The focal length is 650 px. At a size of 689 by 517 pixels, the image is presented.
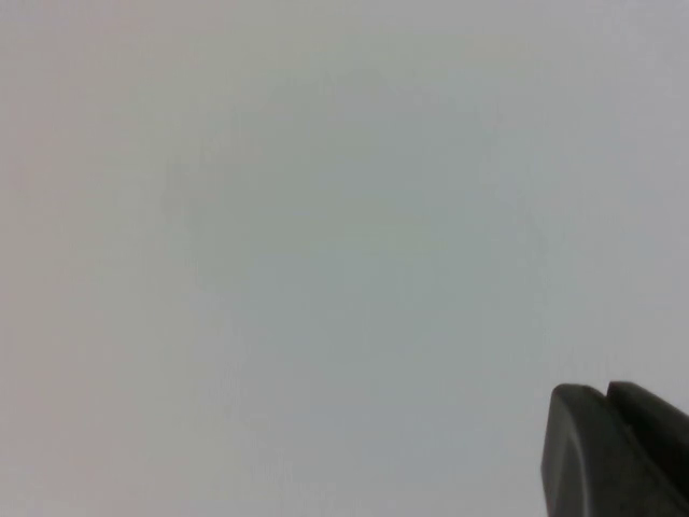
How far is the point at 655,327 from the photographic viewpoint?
0.41 m

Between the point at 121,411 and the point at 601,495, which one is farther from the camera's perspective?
the point at 121,411

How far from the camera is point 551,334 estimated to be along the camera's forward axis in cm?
40.6

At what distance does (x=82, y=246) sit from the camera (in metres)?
0.41

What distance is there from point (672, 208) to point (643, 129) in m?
0.05

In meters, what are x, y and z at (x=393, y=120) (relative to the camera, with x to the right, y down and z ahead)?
(0.028, -0.089, 0.400)

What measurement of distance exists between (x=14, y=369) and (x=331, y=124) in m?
0.25

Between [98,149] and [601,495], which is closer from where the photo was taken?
[601,495]

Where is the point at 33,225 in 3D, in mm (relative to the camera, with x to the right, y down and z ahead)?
(-195, -25, 411)

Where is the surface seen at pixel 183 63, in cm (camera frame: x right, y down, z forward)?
(-9.9, -12.3, 40.0)

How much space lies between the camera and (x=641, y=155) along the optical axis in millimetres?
399

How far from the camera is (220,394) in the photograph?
1.359 ft

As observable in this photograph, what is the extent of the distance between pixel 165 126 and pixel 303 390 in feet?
0.60

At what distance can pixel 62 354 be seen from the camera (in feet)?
1.36

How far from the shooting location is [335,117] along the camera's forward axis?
40.0cm

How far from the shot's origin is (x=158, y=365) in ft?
1.36

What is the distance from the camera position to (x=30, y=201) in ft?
1.34

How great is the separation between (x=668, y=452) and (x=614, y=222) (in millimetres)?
336

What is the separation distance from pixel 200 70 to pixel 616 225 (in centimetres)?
27.0

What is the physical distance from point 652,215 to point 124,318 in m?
0.33
